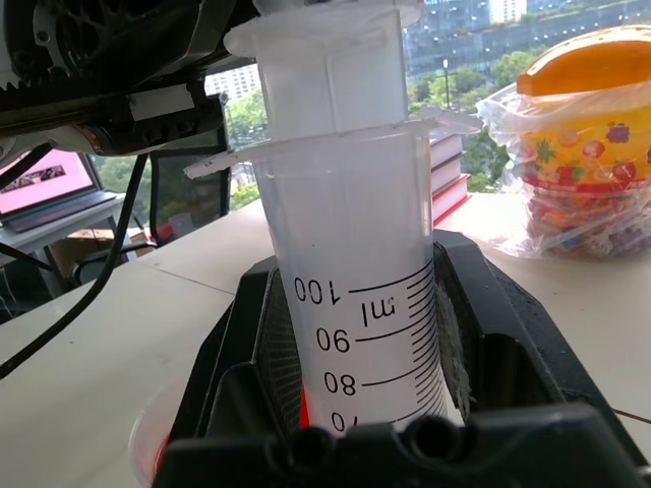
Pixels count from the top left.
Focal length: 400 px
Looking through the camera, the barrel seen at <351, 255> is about seven centimetres away.
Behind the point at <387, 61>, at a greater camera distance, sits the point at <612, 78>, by twenty-two centimetres.
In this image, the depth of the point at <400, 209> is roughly seven centimetres.
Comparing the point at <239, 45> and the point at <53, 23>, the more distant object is the point at <53, 23>.
